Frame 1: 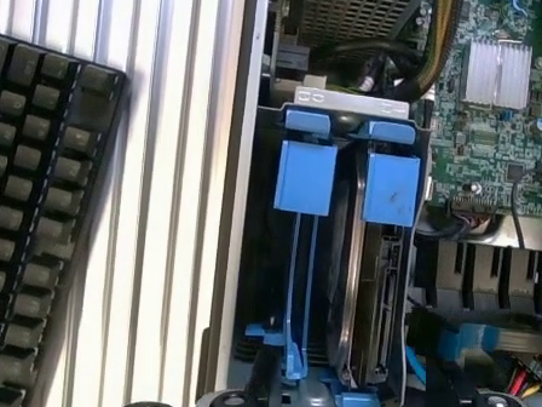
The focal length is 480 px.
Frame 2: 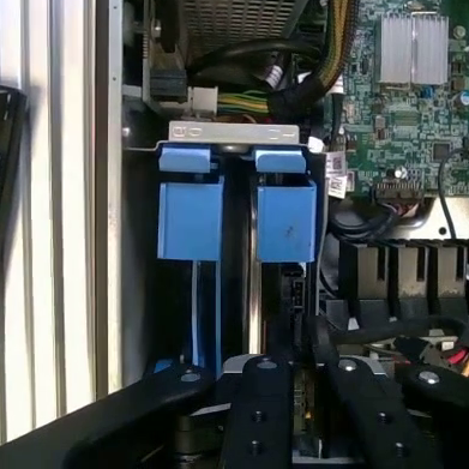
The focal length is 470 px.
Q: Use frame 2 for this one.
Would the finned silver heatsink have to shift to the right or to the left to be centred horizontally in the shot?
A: left
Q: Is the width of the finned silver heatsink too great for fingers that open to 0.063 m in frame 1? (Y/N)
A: N
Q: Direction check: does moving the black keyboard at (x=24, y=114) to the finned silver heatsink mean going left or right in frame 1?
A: right
